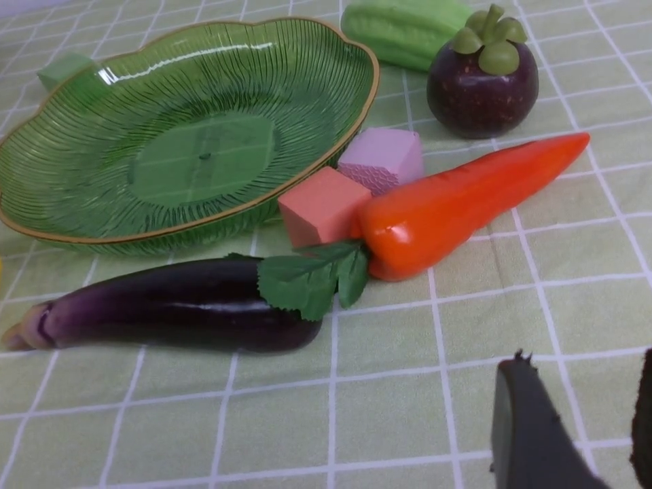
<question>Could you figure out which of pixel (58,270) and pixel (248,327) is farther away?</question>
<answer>Between pixel (58,270) and pixel (248,327), the object deeper in the scene is pixel (58,270).</answer>
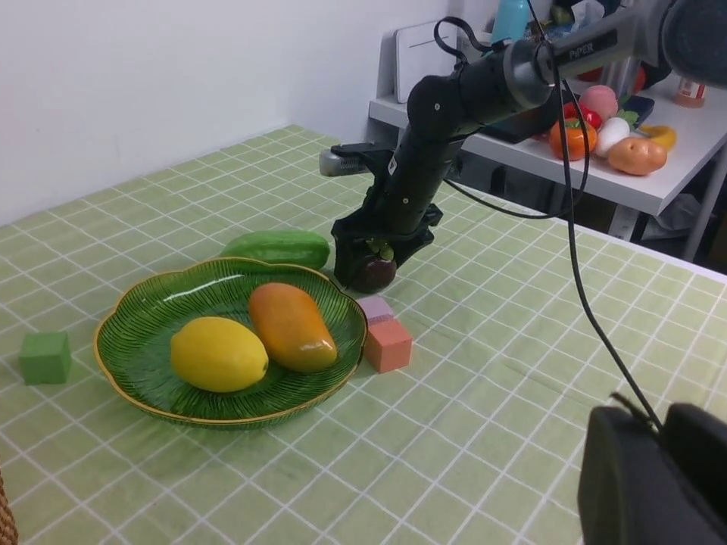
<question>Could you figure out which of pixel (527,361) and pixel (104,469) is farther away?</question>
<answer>Between pixel (527,361) and pixel (104,469), the object deeper in the scene is pixel (527,361).</answer>
